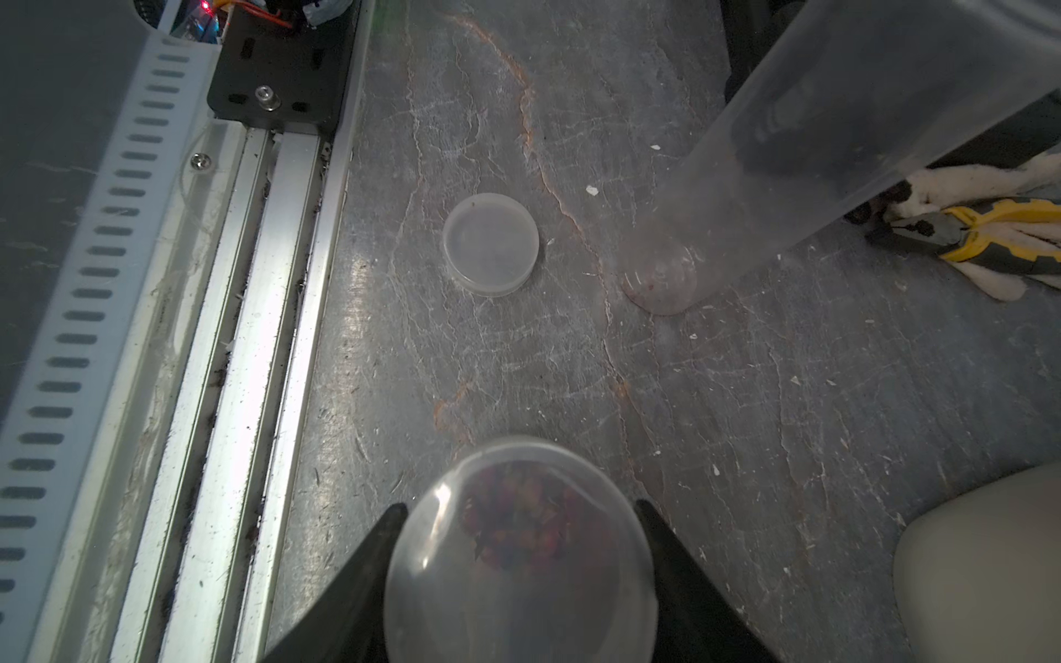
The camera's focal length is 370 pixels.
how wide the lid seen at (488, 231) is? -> approximately 5 cm
